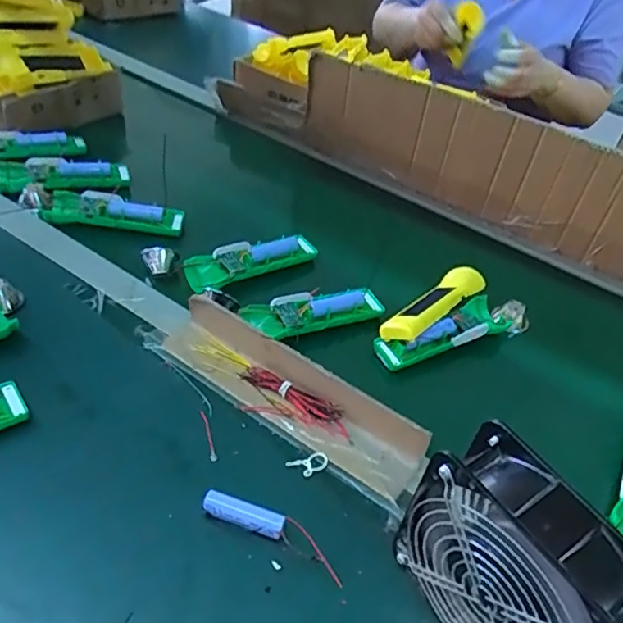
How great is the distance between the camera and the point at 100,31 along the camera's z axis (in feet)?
4.416

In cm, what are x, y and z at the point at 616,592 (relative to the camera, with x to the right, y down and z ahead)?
(17.4, 16.1, 33.5)

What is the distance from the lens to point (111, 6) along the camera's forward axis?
1322 mm

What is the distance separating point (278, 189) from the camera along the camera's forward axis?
3.597 ft

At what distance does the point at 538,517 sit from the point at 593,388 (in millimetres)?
484

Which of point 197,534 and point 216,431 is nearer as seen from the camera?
point 197,534

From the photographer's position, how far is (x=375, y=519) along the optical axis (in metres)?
0.490

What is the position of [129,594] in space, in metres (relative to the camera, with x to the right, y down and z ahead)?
(-0.131, 0.204, 0.422)

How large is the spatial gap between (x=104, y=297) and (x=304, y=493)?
1.038 feet

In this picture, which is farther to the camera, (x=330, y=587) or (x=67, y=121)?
(x=67, y=121)

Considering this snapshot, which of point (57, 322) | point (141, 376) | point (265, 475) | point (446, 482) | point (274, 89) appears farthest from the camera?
point (274, 89)

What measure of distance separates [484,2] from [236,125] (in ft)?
1.905

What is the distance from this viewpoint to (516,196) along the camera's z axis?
0.835 m

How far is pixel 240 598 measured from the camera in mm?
431

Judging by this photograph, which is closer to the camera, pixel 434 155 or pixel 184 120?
pixel 434 155

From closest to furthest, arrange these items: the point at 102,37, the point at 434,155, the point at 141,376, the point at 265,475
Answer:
the point at 265,475
the point at 141,376
the point at 434,155
the point at 102,37

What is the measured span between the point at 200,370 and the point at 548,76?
86.3 cm

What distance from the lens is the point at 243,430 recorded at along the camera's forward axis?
21.27 inches

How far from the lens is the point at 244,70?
1.035 metres

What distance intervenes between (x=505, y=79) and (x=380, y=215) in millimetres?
315

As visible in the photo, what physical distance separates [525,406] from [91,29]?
1.246m

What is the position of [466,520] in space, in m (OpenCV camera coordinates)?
(0.098, 0.133, 0.372)

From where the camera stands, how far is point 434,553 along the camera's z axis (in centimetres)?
40.4
